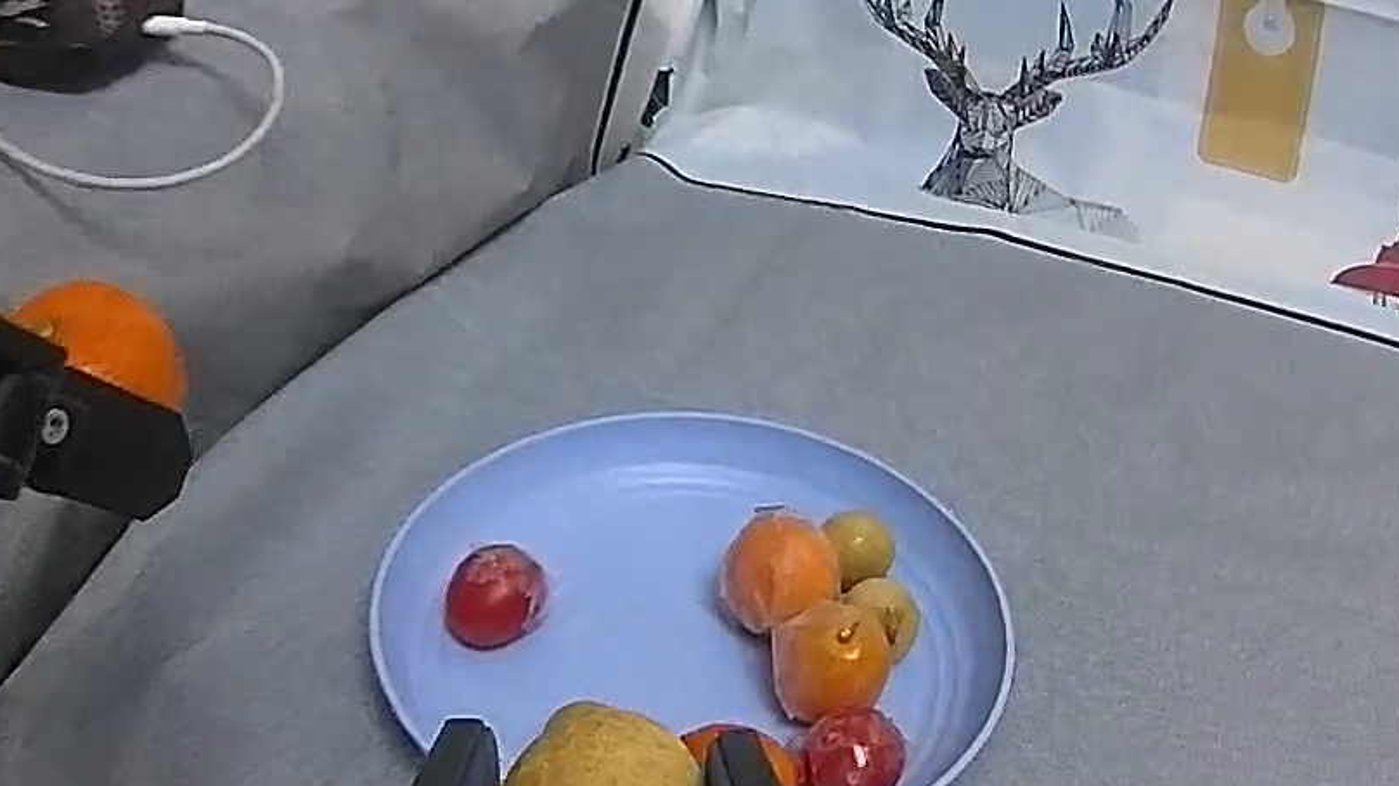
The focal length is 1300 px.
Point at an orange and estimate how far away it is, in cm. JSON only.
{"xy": [776, 563], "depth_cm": 39.3}
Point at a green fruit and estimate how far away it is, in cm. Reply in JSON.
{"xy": [863, 539], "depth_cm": 42.1}
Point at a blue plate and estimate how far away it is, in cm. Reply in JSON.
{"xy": [632, 508], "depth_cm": 45.7}
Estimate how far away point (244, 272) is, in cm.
44.0
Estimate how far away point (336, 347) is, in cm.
51.7
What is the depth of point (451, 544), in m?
0.432
